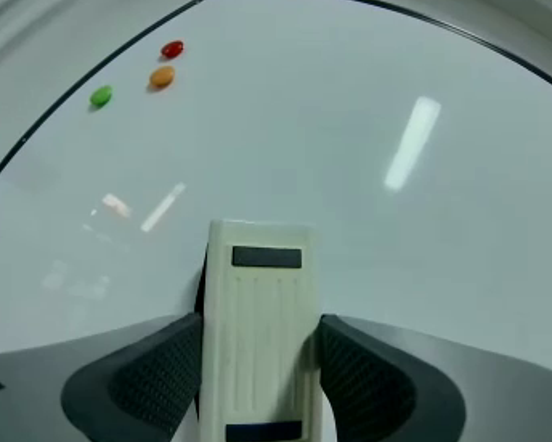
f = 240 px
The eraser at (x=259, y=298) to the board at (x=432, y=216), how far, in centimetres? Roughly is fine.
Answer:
Around 12 centimetres, point to point.
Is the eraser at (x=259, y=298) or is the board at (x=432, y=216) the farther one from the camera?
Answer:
The board is further.
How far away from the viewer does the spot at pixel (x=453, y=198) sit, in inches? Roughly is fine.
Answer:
Around 6 inches.
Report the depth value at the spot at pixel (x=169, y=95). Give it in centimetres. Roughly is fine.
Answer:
21 centimetres from the camera.
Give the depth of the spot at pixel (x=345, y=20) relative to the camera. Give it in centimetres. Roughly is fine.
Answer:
Roughly 24 centimetres.
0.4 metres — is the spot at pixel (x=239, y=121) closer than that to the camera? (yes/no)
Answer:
Yes.
